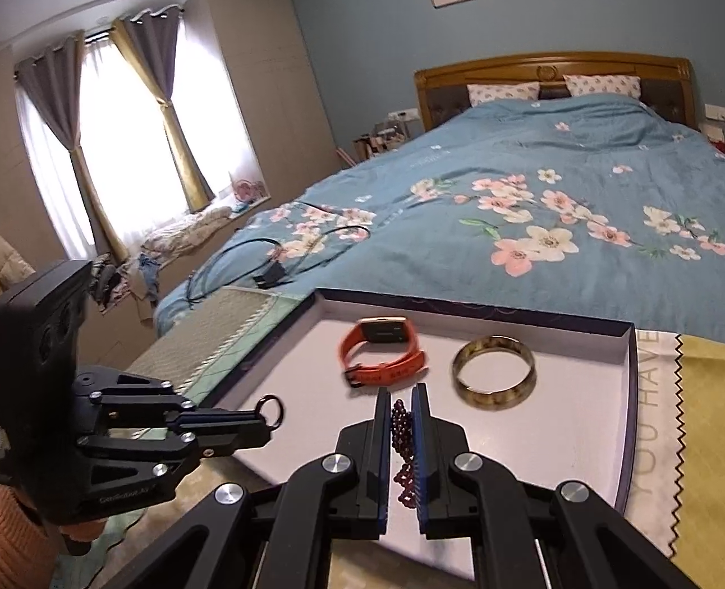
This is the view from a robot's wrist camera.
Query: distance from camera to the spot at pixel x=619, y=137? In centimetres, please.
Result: Roughly 103.1 centimetres
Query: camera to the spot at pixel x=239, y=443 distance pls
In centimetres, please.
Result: Roughly 17.2 centimetres
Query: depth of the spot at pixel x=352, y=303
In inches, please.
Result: Roughly 13.5 inches
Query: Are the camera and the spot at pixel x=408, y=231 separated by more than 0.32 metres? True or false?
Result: True
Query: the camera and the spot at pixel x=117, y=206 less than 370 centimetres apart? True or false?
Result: True
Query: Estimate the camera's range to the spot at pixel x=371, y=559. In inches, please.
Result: Roughly 5.9 inches
